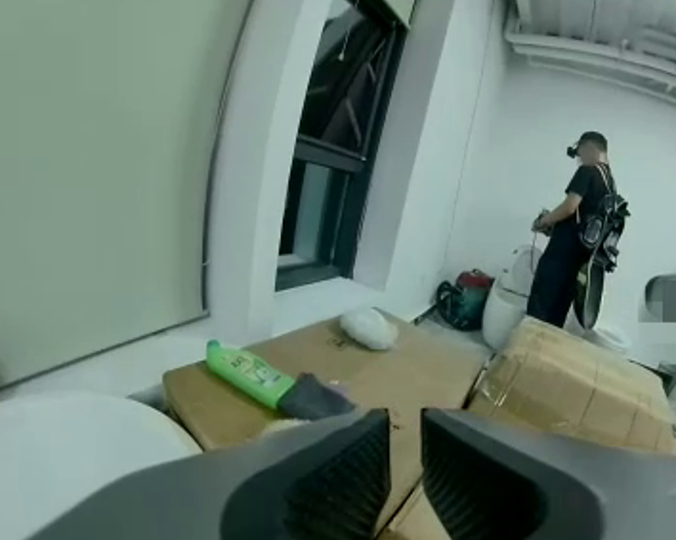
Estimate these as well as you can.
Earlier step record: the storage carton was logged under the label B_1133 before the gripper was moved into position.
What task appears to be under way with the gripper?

The gripper appears to be approaching the items on top of the cardboard box, although the exact task is not clear.

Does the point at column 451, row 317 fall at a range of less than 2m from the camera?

no

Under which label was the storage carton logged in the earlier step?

B_1133

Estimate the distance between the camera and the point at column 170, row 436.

about 0.49m

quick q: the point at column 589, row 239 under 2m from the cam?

yes

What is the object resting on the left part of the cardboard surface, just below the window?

A green plastic bottle

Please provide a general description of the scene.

A gripper is positioned above cardboard boxes in a white-walled room, with a green bottle, a dark cloth-like item and a whitish rounded object resting on one of the boxes. A narrow dark-framed window is set into the wall beyond. In the background, a person wearing a cap and dark clothing stands near a white toilet.

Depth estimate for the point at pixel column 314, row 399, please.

about 0.56m

